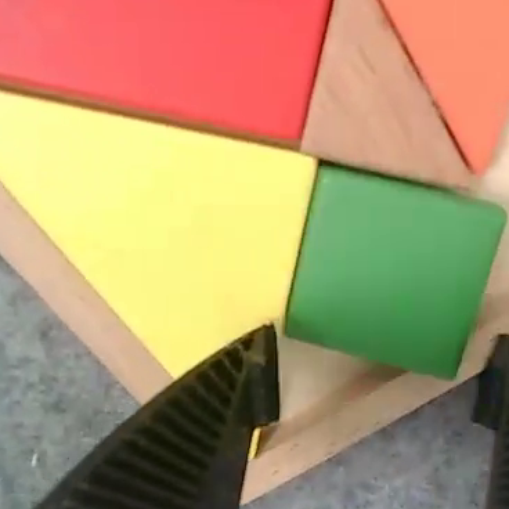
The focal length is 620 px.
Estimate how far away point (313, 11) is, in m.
0.11
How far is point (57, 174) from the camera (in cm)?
11.5
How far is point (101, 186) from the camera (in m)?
0.12
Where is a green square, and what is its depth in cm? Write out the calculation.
Location: (392, 271)
Edge pixels: (301, 247), (482, 294)
Size in the image = sqrt((482 - 301)**2 + (294 - 247)**2) = 187 px
Real size ~ 3.7 cm
Depth = focal length * real size / size in the image = 620 * 3.7 / 187 = 12.3 cm
